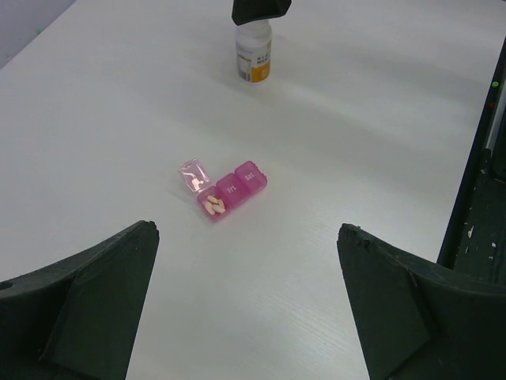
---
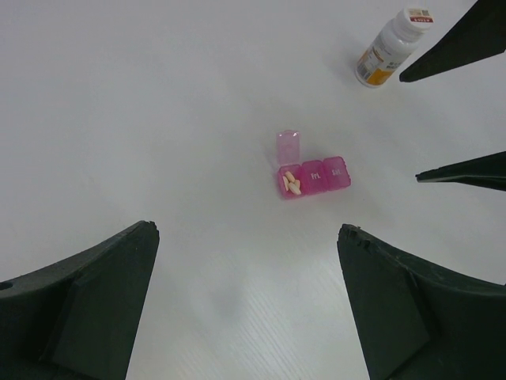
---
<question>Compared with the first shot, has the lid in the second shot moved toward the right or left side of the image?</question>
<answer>Right.</answer>
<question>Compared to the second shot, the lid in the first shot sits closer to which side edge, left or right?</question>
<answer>Left.</answer>
